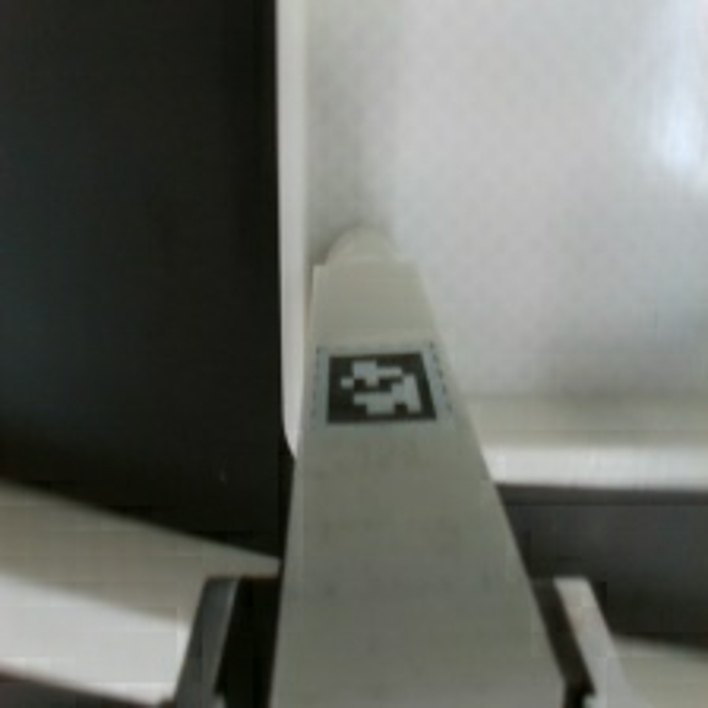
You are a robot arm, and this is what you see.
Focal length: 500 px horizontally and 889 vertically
Q: Is the spot at pixel 624,564 at a shallower depth than the spot at pixel 456,115? Answer yes or no.
A: no
Q: What is the distance between the camera and the spot at pixel 617,358 in centimeters?
A: 18.2 centimetres
Q: the depth at the spot at pixel 640,232 in centimeters?
A: 17.4 centimetres
